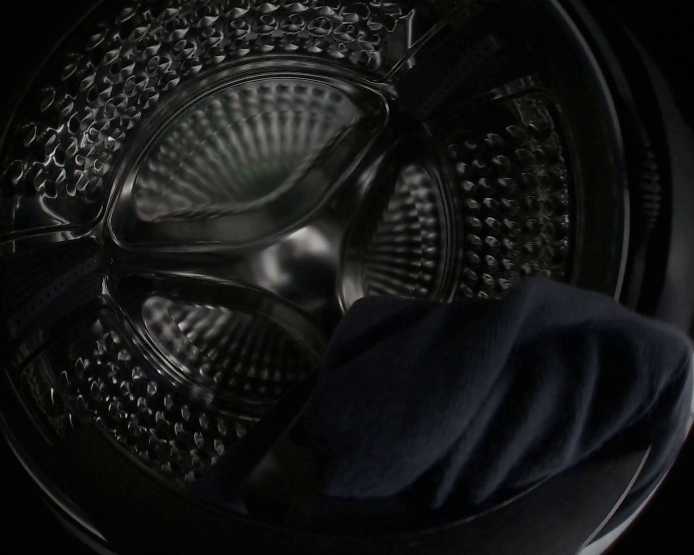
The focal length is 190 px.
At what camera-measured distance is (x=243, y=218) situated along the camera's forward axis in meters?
0.162

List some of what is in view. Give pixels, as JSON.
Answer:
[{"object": "steel drum", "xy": [246, 145]}]

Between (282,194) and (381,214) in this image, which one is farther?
(381,214)

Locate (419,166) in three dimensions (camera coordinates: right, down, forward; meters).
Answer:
(0.103, -0.157, 0.232)

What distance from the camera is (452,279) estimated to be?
0.277 meters

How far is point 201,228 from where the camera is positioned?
0.157m

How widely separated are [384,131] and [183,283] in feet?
0.956

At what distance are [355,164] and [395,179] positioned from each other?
6.2cm

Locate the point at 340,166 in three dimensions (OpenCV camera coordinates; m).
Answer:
(-0.006, -0.120, 0.186)

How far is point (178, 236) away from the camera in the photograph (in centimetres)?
15.4

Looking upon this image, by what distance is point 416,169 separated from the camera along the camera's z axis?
0.764 feet

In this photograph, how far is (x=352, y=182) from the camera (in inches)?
7.50

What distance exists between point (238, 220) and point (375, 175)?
0.156 metres

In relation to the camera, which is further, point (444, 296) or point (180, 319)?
point (444, 296)

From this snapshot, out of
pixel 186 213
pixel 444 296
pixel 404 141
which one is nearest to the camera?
pixel 186 213

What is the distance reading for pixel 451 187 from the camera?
0.776ft

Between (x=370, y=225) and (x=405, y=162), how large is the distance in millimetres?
110

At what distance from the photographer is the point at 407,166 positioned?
0.225 metres
